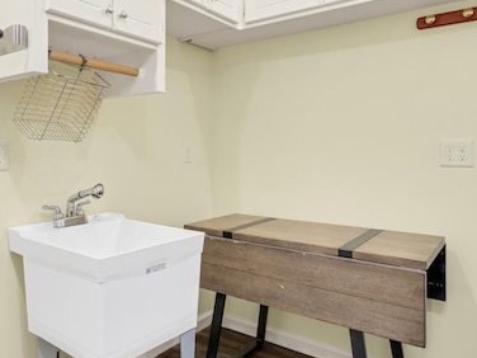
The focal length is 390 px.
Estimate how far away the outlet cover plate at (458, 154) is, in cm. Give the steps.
Edge pixels: (439, 153), (473, 153)
Physical span ≈ 16.3 cm
Span in pixels = 473 - 439 = 34 px
Distance = focal length · physical span / span in pixels = 390 · 16.3 / 34 = 187.0 cm
